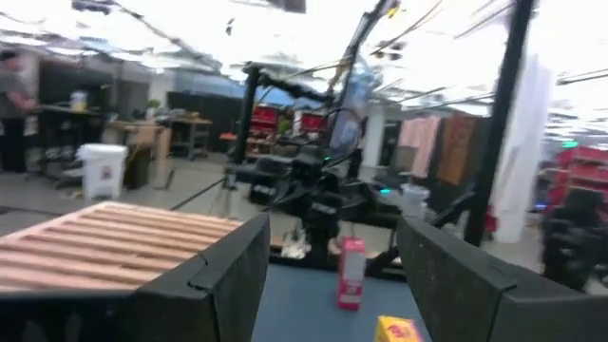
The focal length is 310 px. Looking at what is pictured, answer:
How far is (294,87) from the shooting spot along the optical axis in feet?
4.256

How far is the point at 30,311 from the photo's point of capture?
3.5 cm

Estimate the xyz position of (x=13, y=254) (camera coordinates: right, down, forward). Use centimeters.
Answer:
(-27.5, 7.5, 28.6)

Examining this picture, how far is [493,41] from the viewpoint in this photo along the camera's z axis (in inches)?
165.66

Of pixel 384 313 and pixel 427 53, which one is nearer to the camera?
pixel 384 313

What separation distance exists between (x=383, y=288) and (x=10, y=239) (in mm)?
634

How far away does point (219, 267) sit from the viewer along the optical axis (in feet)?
0.221

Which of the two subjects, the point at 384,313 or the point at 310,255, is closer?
the point at 384,313

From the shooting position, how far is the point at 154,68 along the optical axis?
15.622 feet

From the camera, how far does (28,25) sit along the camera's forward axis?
413.3 centimetres

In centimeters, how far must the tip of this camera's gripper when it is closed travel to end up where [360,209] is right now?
81.8

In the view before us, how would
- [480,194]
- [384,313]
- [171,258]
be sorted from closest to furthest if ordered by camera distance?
[171,258] < [384,313] < [480,194]

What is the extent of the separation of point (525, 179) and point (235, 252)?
15.256ft

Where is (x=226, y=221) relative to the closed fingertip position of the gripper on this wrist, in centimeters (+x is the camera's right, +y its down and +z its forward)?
(-13.2, 5.4, 35.9)

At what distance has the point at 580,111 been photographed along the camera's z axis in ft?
14.312

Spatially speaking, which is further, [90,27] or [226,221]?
[90,27]

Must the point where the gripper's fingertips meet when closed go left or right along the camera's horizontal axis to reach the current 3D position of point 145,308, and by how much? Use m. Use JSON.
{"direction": "left", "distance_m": 0.030}

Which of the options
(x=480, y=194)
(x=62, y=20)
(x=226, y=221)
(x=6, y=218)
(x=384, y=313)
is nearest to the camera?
(x=226, y=221)

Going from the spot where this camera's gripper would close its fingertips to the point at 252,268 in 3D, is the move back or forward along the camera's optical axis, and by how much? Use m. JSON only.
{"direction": "back", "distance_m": 0.027}

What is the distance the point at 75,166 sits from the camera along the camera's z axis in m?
3.897

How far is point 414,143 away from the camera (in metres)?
5.142

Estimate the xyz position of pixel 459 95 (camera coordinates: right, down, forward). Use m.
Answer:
(2.363, -1.216, 4.736)

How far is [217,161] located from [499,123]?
16.709 feet

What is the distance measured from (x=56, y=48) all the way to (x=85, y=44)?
1.175 feet

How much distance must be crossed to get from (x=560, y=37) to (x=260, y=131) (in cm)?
401.3

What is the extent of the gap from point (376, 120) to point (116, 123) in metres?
3.789

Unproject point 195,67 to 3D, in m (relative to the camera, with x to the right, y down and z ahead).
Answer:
(-1.779, -1.692, 4.887)
